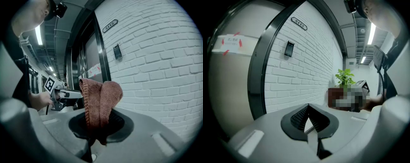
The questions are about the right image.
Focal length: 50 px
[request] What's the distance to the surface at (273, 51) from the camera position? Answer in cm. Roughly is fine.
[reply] ~30 cm.
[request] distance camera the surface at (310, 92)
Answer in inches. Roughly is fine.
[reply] ~27 in.
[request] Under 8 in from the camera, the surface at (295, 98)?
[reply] No.
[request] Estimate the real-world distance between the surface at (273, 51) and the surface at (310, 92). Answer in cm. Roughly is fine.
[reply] ~63 cm.
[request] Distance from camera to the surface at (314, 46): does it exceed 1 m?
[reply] No.
